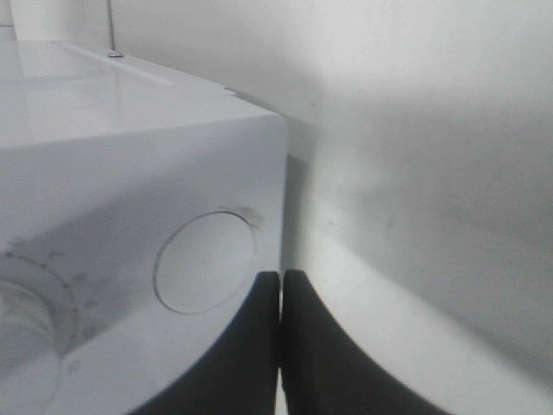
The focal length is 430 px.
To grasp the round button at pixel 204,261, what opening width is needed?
The round button at pixel 204,261 measures 3.6cm across.
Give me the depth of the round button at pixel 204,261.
The range from the camera to the round button at pixel 204,261 is 13.6cm.
